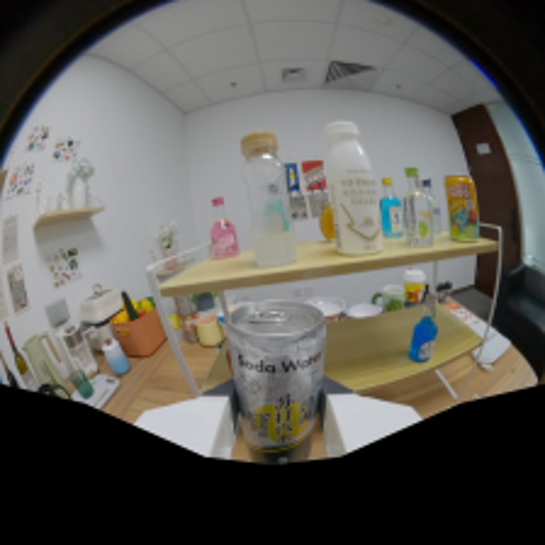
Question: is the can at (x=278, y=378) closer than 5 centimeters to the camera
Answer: Nope

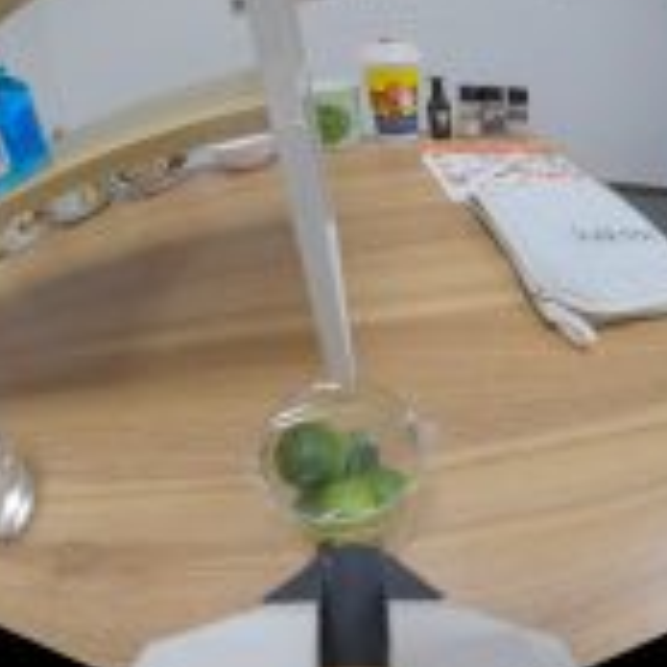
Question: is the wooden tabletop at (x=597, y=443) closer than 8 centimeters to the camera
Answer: Nope

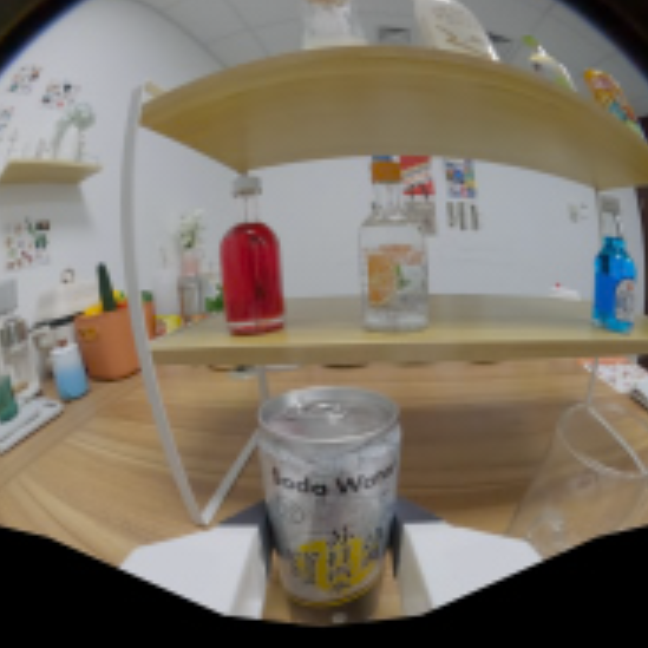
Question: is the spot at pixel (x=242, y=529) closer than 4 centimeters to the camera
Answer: Nope

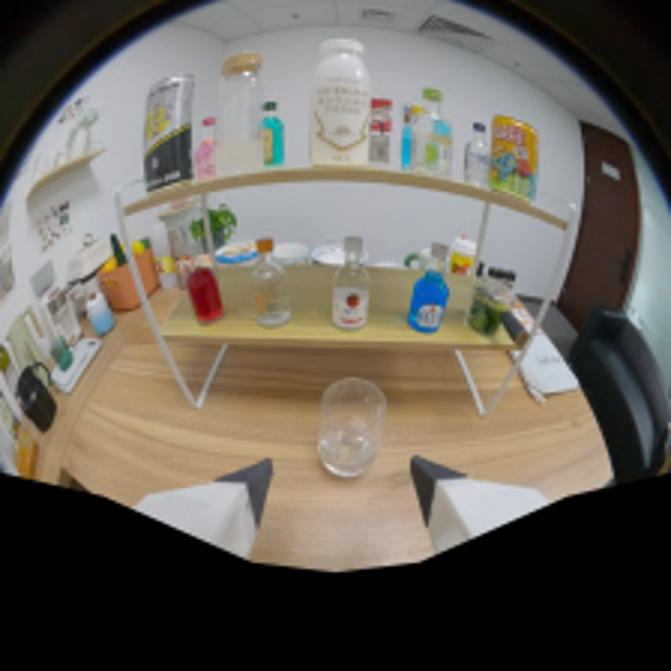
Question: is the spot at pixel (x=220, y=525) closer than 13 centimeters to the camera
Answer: Yep

